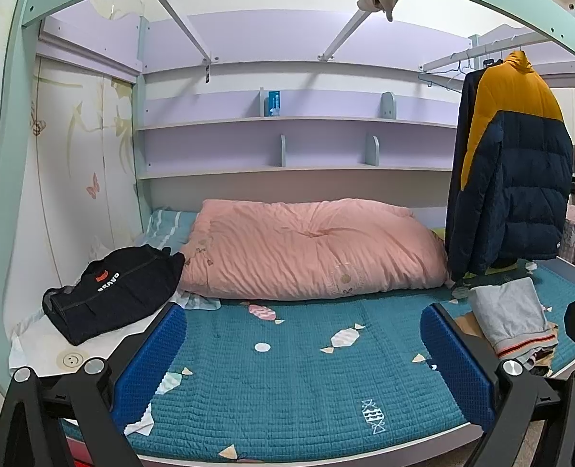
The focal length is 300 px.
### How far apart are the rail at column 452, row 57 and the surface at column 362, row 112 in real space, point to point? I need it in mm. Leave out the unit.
553

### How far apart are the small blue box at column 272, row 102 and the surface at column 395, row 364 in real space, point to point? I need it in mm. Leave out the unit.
1181

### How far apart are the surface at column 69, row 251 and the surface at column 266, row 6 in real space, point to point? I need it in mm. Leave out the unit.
1398

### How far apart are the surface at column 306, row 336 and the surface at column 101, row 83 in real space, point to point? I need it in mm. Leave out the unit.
1199

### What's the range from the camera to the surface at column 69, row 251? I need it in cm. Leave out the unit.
78

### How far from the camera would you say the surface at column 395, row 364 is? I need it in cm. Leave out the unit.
66

